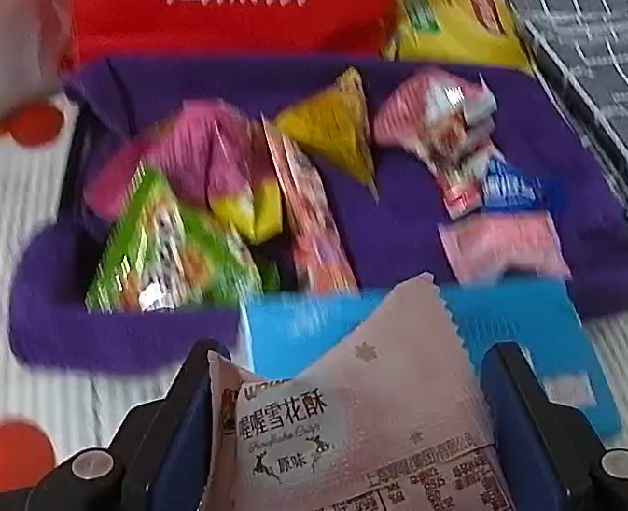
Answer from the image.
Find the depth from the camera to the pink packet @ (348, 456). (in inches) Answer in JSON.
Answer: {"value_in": 4.1}
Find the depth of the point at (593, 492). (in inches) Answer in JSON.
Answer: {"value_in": 2.8}
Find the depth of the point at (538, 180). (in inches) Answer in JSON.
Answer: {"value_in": 13.9}
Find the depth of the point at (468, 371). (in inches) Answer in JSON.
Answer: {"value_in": 4.2}
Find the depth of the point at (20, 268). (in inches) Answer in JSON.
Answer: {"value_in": 10.0}
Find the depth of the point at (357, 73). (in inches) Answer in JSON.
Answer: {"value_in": 14.8}
